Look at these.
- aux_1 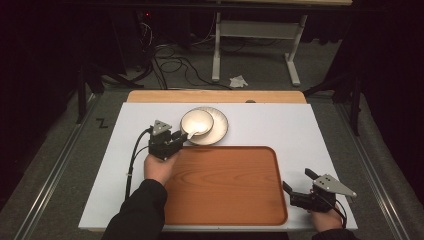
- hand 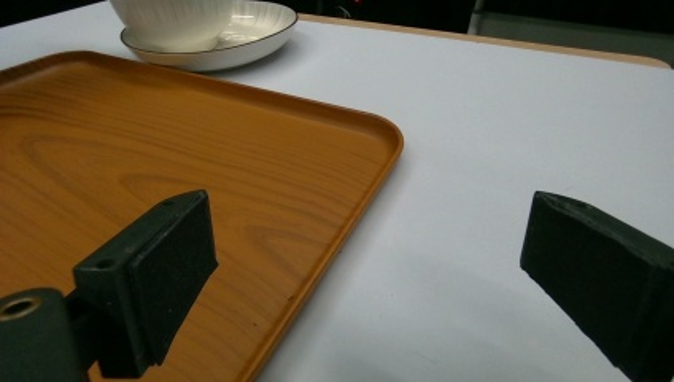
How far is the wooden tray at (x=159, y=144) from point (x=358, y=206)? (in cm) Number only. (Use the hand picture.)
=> 15.0
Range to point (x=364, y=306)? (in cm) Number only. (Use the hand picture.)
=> 14.7
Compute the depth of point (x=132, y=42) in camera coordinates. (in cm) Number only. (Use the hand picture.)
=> 32.9
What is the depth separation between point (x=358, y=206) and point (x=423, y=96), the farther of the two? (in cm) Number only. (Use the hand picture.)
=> 10.0
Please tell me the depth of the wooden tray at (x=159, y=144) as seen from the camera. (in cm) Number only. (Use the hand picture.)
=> 23.9
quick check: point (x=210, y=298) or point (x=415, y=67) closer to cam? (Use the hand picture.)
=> point (x=210, y=298)
